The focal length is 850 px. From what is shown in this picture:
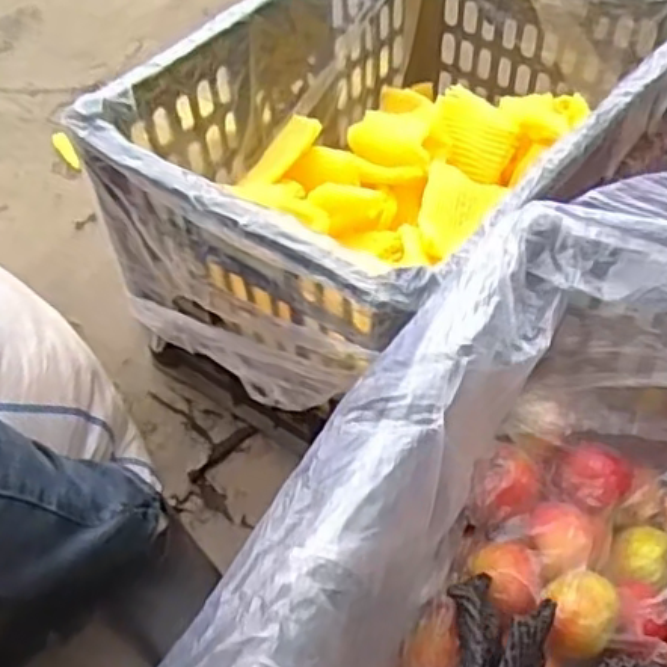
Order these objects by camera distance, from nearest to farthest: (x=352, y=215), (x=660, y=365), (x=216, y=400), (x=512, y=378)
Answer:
(x=512, y=378)
(x=660, y=365)
(x=352, y=215)
(x=216, y=400)

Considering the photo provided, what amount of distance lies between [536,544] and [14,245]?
2.345ft

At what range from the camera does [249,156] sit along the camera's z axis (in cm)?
86.5

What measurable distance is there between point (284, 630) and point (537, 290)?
298 millimetres

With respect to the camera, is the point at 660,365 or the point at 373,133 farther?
the point at 373,133

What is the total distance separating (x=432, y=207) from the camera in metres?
0.807

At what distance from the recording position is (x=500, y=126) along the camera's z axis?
0.850 m

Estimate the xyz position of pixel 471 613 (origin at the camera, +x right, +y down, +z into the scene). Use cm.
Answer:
(8.9, 18.2, 53.7)

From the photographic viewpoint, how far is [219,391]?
0.890 metres

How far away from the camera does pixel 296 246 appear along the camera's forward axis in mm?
595

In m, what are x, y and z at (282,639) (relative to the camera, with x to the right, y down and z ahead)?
(-0.025, 0.149, 0.410)

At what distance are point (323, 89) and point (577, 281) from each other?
443 millimetres

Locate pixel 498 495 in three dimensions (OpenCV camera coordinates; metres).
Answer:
(0.123, 0.121, 0.619)

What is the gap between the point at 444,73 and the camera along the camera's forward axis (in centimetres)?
104.1

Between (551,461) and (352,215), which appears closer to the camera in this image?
(551,461)

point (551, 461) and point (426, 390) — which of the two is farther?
point (551, 461)

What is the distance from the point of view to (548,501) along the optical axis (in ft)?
2.086

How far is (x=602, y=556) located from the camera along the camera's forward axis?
0.642 metres

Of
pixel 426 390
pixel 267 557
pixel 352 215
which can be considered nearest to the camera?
pixel 267 557

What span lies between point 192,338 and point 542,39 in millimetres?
498

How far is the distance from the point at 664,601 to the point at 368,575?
10.81 inches

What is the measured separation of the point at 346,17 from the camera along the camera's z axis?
0.901 meters

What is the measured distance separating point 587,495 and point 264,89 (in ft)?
1.615
